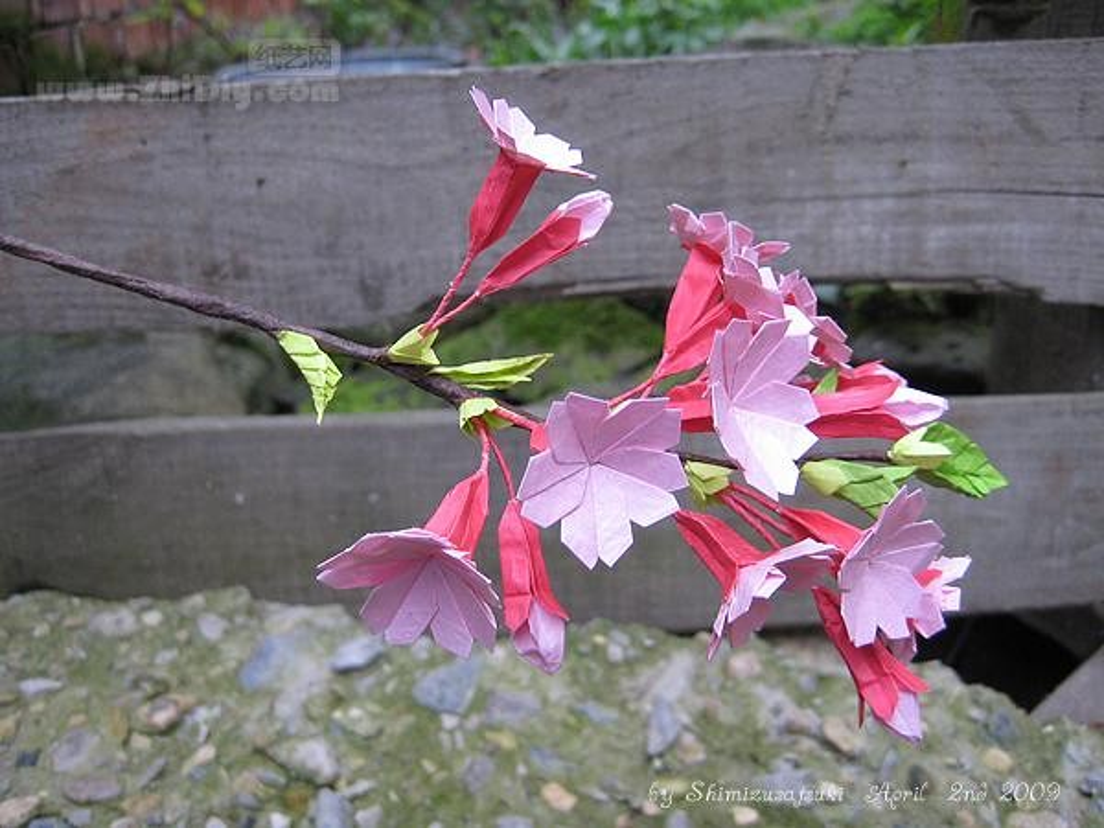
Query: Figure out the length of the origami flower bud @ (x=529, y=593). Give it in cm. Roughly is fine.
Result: Around 4 centimetres, longest side.
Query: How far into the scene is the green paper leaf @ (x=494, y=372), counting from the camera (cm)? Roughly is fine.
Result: I'd estimate 39 centimetres.
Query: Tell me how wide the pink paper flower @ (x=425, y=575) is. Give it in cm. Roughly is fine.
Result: Best guess: 4 centimetres.
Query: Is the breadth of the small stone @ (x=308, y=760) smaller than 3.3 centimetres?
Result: Yes
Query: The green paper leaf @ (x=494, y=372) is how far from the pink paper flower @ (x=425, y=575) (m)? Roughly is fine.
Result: It comes to 0.06 metres.
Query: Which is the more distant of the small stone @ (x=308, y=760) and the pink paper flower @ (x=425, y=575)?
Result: the small stone
